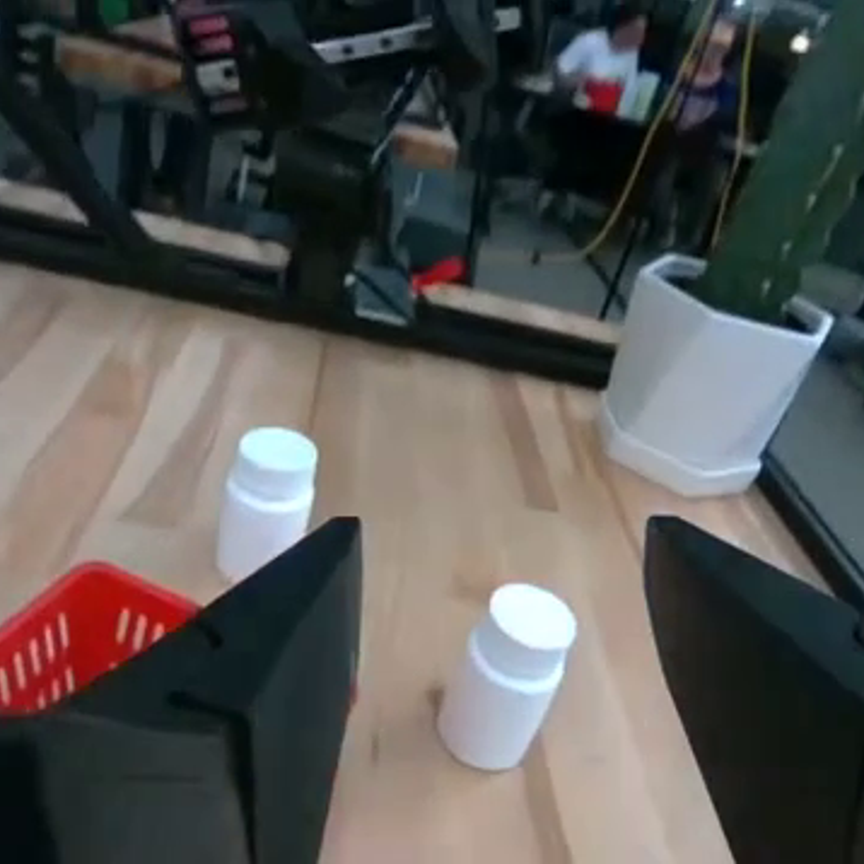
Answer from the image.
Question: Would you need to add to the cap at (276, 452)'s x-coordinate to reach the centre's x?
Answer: yes

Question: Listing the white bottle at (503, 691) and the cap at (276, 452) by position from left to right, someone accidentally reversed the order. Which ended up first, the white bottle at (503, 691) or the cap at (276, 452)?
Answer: the white bottle

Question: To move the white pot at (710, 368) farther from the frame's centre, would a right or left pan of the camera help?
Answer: left

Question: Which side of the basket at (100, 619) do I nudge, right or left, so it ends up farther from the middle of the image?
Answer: right

